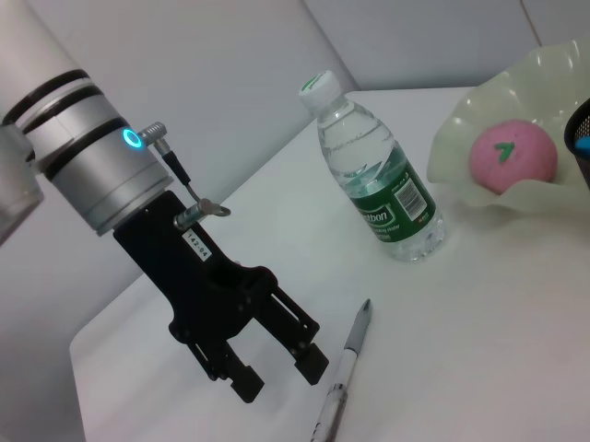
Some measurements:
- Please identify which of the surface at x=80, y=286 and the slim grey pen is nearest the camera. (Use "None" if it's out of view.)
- The slim grey pen.
